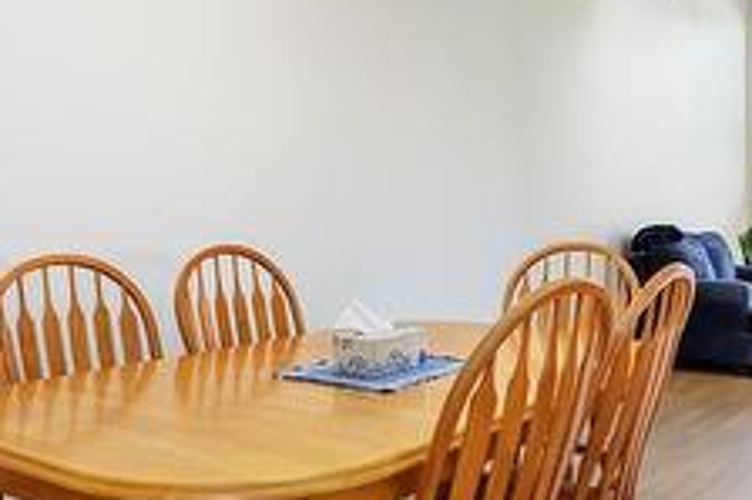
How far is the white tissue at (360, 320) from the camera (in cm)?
207.0
